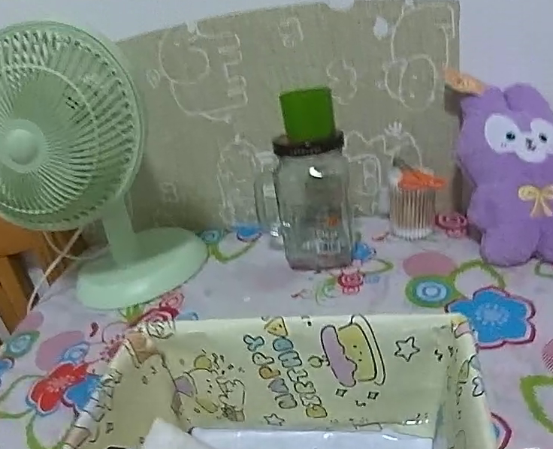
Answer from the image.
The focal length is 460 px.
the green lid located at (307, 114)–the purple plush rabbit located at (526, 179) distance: 23.1 cm.
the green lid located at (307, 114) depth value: 43.8 cm.
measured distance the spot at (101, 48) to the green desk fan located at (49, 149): 9.8 cm.
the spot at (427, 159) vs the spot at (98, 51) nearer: The spot at (98, 51).
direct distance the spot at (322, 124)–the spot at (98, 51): 21.9 cm.
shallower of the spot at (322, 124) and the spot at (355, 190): The spot at (322, 124).
